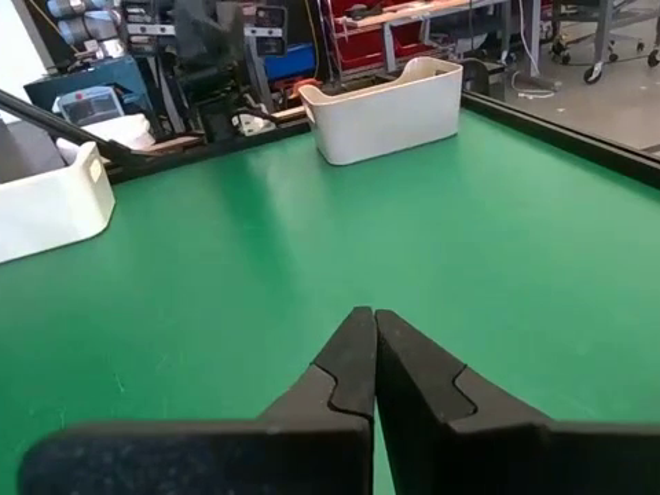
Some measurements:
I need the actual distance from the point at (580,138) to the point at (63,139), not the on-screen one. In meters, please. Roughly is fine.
Straight line: 0.68m.
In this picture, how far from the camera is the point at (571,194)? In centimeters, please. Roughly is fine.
41cm, roughly.
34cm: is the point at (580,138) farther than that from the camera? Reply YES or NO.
YES.
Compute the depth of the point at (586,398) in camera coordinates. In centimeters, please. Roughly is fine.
Around 23cm.
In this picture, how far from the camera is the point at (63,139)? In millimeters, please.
It's 647mm away.
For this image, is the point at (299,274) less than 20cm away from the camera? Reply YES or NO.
NO.
